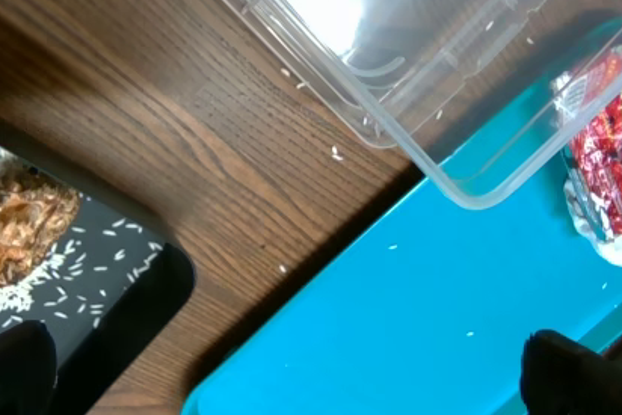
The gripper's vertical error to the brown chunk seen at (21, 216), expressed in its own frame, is 4.0cm down.
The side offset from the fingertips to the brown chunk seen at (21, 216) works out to 11.9cm to the left.
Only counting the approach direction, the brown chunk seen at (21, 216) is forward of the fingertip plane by 11.7cm.
